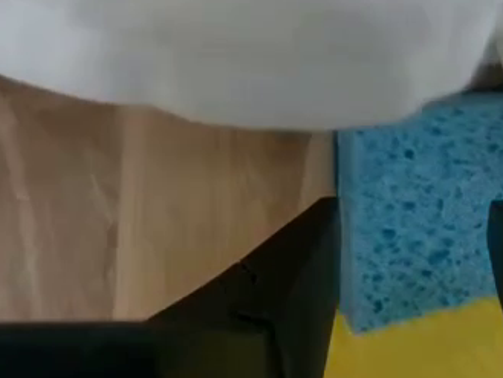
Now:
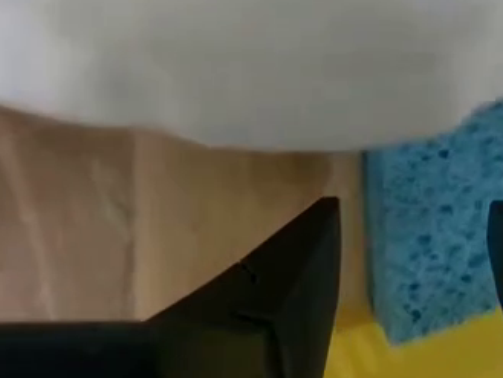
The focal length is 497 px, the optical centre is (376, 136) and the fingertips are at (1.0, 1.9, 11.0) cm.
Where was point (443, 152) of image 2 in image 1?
[408, 152]
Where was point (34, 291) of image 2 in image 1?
[19, 267]
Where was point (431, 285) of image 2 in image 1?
[393, 277]
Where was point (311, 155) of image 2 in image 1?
[287, 134]
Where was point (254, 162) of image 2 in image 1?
[233, 141]
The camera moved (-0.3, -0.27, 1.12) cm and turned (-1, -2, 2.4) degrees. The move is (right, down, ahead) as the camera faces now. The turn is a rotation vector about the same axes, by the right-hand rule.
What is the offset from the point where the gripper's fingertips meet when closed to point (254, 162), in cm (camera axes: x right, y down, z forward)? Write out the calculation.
Match in image 1: (233, 141)
Lens distortion: too large to triangulate
Depth by eye ≈ 11.5 cm
Right of the camera = (x - centre x) * depth / focal length = (254 - 376) * 11.5 / 497 = -2.8 cm
Down from the camera = (y - centre y) * depth / focal length = (162 - 136) * 11.5 / 497 = 0.6 cm
Offset = (right, down, depth) - fingertips = (-2.8, 0.6, 11.5) - (1.0, 1.9, 11.0) = (-3.8, -1.3, 0.5) cm
Between the fingers? maybe
